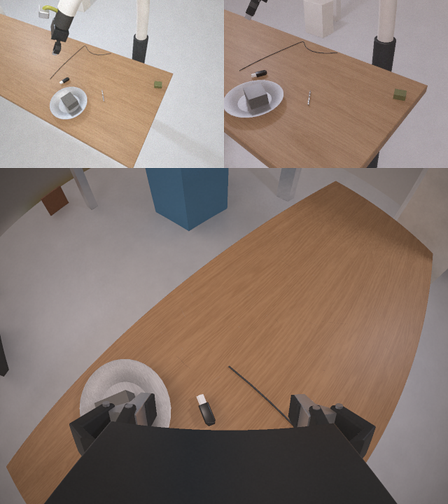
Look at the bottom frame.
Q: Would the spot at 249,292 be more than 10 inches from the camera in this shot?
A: Yep
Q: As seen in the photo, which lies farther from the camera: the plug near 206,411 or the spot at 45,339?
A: The farther one is the spot at 45,339.
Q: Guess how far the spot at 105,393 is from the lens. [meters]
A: Roughly 0.33 meters.
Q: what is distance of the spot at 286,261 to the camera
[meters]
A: Roughly 0.46 meters.
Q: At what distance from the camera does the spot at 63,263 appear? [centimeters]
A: Depth: 167 centimeters.
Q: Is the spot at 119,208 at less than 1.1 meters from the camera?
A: Nope
